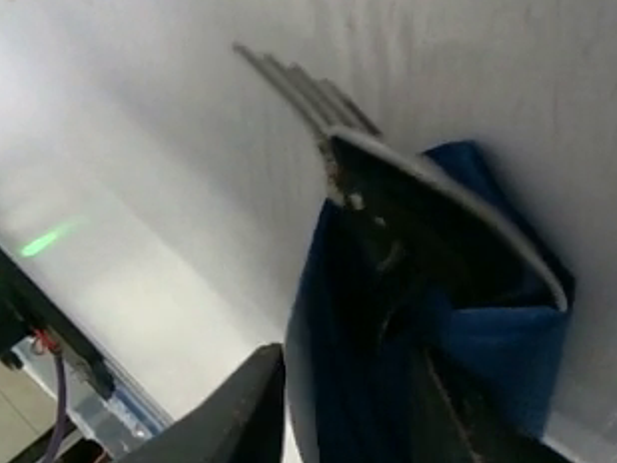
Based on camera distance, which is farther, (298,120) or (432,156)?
(298,120)

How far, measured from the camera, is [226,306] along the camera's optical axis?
232mm

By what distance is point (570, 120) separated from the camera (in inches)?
3.52

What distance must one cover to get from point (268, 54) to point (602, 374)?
7.4cm

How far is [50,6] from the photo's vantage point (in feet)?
0.630

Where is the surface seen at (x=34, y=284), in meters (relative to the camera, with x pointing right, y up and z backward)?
(-0.176, -0.035, -0.510)

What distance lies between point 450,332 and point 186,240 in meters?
0.113

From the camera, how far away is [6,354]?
58.6cm

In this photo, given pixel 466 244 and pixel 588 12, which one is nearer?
pixel 588 12

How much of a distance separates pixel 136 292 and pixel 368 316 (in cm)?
18.5

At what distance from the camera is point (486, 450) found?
0.296 ft

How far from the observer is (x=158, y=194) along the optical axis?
217mm

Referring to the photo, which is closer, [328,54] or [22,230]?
[328,54]

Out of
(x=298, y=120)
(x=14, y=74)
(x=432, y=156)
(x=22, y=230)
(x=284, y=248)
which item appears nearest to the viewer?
(x=432, y=156)

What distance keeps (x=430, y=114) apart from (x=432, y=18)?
0.050 ft

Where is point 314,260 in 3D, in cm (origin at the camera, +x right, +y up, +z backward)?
(0.1, -0.5, -14.2)

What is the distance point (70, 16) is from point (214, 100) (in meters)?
0.053

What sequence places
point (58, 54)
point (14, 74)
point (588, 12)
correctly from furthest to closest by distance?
1. point (14, 74)
2. point (58, 54)
3. point (588, 12)

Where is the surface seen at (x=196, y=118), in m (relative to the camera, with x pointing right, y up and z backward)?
(-0.023, 0.024, -0.168)

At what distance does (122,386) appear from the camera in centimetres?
50.5

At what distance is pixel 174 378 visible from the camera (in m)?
0.363

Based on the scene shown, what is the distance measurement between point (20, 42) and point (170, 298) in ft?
0.321

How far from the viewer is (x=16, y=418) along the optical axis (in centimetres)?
268.4
